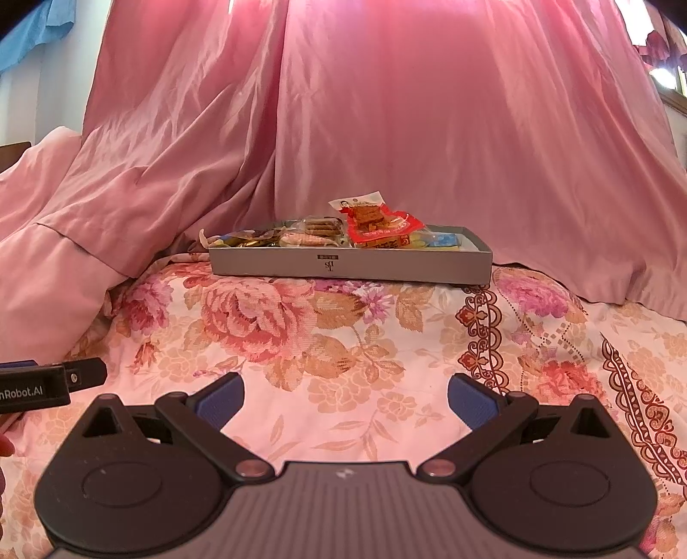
Measured from the camera, the surface at (x=533, y=312) is 303 mm away.
As the crow flies, the surface at (x=331, y=363) to the surface at (x=400, y=308) is 90 mm.
Seen from the camera, the surface at (x=400, y=308) lies at a depth of 328 mm.
